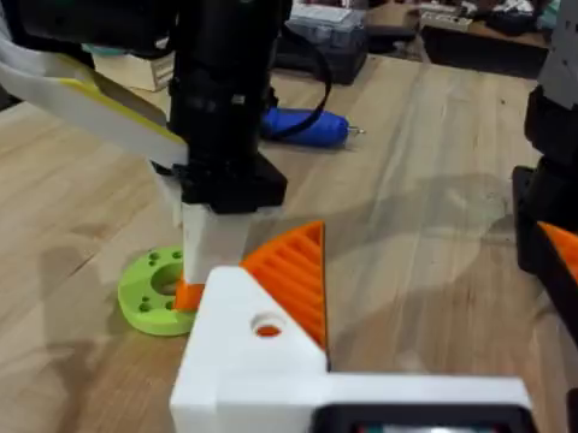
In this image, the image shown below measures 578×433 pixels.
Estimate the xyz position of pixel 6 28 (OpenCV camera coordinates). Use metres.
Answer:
(-0.123, -0.082, 0.202)

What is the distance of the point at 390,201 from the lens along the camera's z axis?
0.498 meters

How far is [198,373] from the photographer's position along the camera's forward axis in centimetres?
12.4

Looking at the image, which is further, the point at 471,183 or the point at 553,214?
the point at 471,183

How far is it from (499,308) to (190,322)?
0.259 metres

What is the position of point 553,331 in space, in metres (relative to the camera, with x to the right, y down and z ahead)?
(0.222, 0.097, 0.352)

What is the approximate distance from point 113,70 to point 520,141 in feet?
2.114

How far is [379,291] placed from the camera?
1.260 feet

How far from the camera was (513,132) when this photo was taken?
651 mm

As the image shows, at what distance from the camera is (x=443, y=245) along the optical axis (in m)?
0.435

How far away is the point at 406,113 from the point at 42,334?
57.1 cm

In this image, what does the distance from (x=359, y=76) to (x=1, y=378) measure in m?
0.710

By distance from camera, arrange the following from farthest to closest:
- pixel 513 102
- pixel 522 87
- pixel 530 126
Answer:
1. pixel 522 87
2. pixel 513 102
3. pixel 530 126

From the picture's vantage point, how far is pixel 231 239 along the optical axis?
0.932 feet

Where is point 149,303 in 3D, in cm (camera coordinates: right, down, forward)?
(-10.6, 6.7, 34.5)

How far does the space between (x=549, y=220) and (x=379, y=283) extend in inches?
7.92

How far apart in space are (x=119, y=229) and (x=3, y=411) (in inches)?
7.51

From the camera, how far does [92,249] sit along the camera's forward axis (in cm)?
42.4

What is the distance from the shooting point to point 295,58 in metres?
0.777

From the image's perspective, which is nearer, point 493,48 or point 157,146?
point 157,146

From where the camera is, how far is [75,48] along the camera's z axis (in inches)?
8.84

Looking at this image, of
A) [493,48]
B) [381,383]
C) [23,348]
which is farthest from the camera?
[493,48]

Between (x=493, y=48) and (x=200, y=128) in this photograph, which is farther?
(x=493, y=48)
